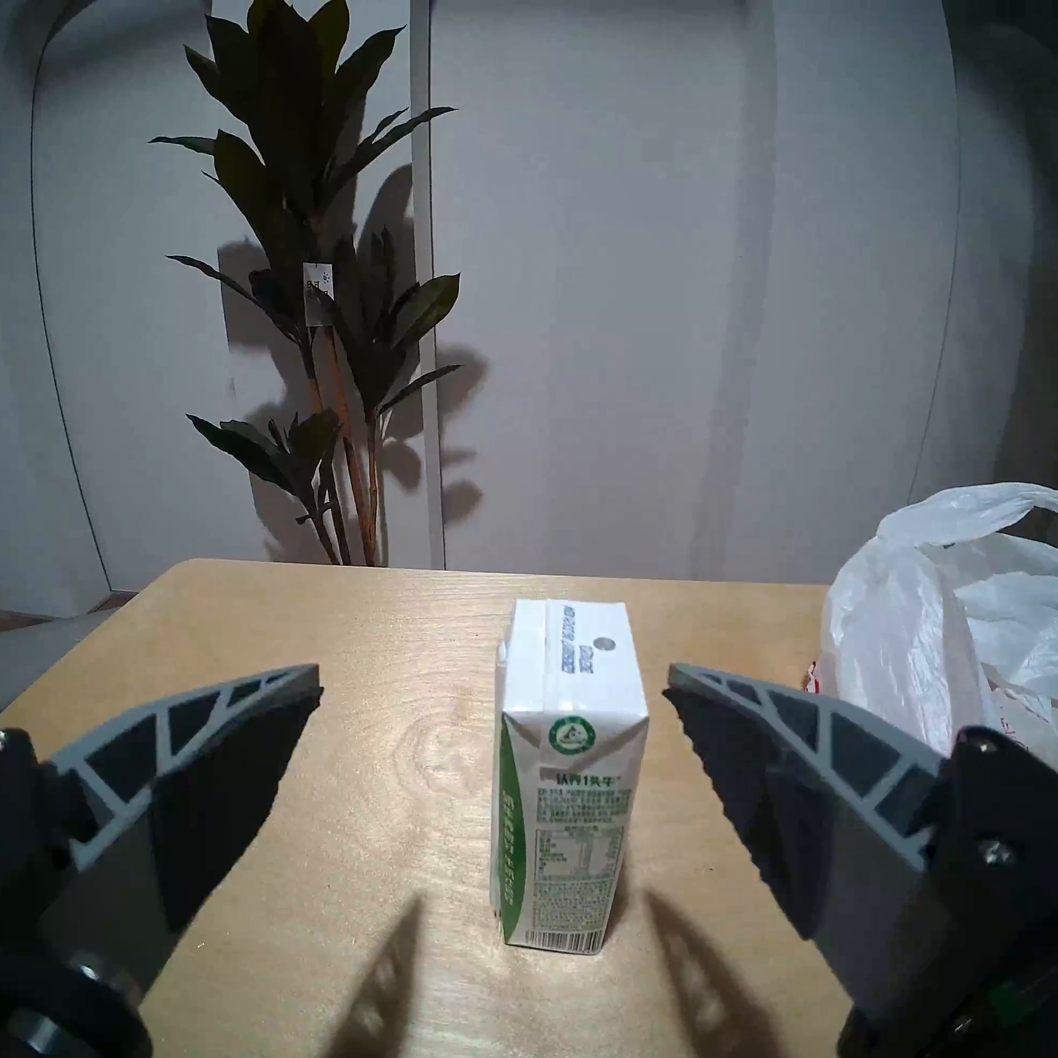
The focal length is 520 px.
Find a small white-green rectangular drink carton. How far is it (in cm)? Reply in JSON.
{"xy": [572, 718], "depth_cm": 11.9}
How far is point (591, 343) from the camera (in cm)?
137.9
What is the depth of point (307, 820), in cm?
21.9
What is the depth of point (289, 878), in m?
0.193
